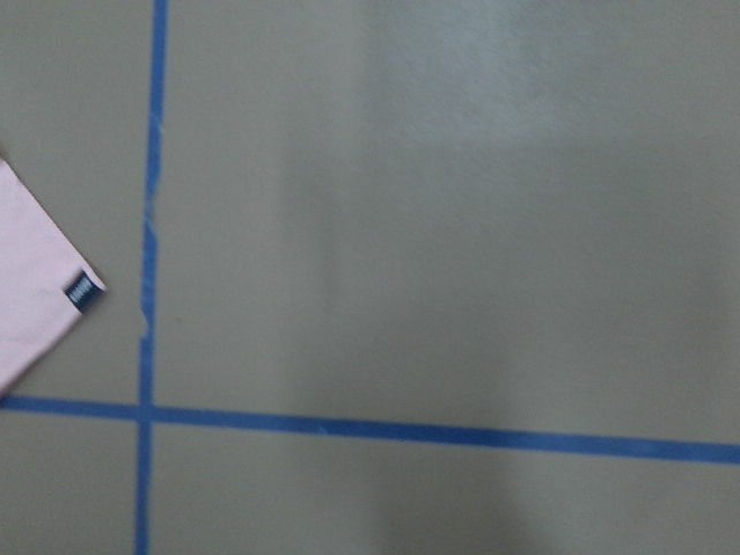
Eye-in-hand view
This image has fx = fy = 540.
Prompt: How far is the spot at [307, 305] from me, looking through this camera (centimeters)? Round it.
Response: 31 centimeters.

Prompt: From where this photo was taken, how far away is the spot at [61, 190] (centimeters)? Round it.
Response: 35 centimeters.

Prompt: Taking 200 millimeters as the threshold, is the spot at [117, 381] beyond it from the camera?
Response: Yep.

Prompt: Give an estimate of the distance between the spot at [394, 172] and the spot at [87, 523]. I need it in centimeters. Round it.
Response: 29 centimeters.

